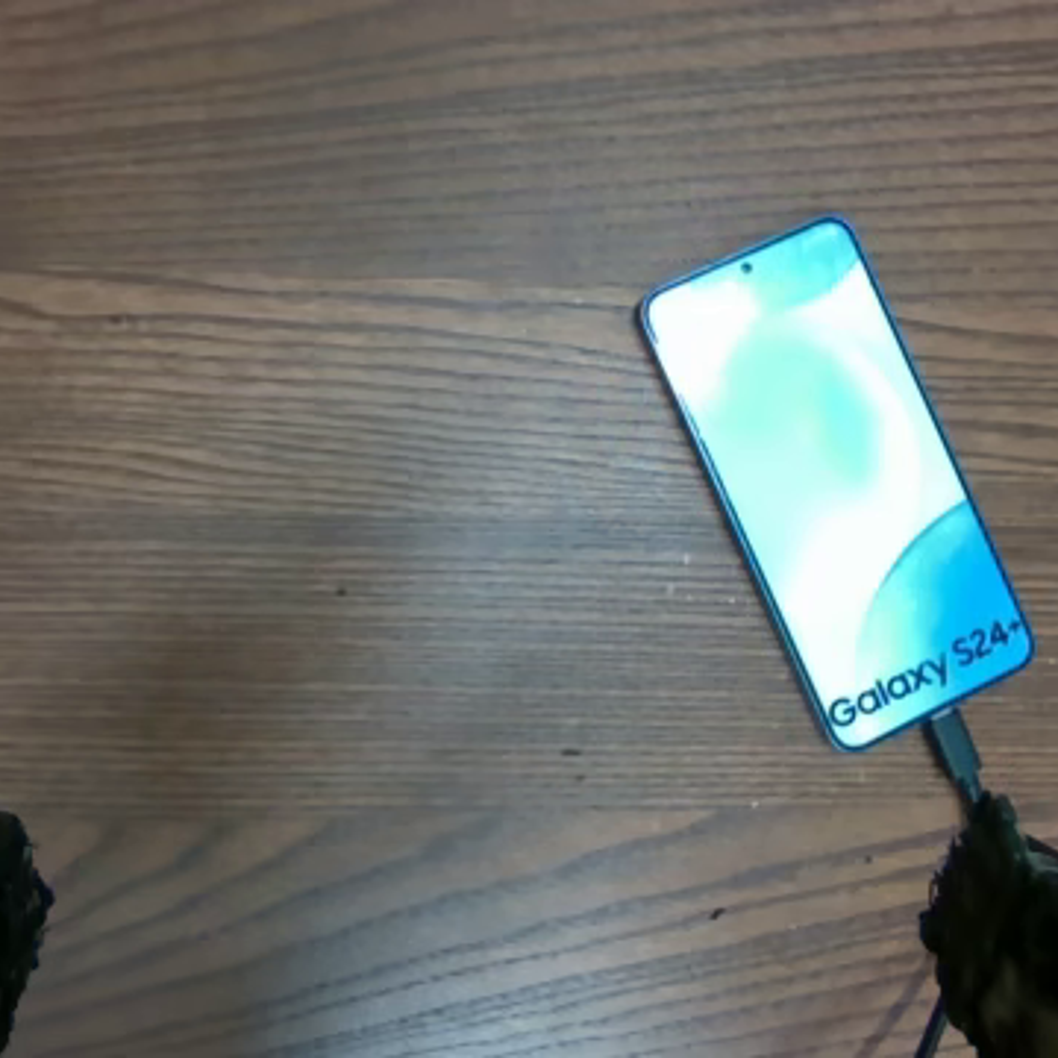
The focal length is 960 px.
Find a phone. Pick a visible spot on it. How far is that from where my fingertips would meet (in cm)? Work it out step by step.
Where the fingertips would meet: at (496, 868), depth ≈ 9.5 cm
Phone: at (891, 601), depth ≈ 29.9 cm
Ahead = object depth − fingertip depth = 29.9 − 9.5 = 20.4 cm
Right of the fingertips ≈ 12.2 cm
Down from the fingertips ≈ -1.2 cm
Straight-line distance = √(ahead² + right² + down²) = √(20.4² + 12.2² + (-1.2)²) = 23.8 cm
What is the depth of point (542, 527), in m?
0.296
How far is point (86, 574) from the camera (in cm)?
28.0
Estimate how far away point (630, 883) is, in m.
0.295
